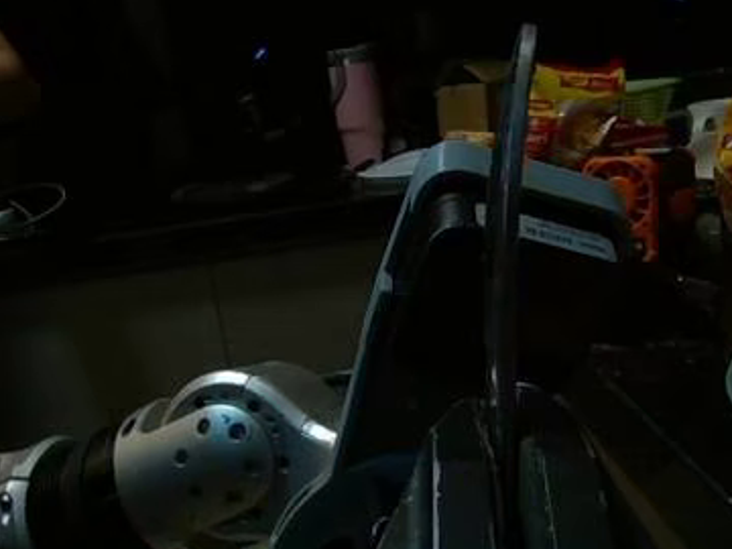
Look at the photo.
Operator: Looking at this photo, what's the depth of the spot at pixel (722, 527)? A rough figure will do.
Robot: Around 29 cm
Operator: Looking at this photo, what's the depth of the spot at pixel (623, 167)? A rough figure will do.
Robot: Around 59 cm
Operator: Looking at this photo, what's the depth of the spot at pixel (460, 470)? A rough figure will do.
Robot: Around 8 cm
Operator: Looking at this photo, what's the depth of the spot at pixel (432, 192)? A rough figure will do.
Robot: Around 17 cm
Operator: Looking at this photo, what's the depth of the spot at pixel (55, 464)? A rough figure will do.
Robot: Around 30 cm
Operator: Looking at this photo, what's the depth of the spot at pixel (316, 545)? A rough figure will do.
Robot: Around 21 cm
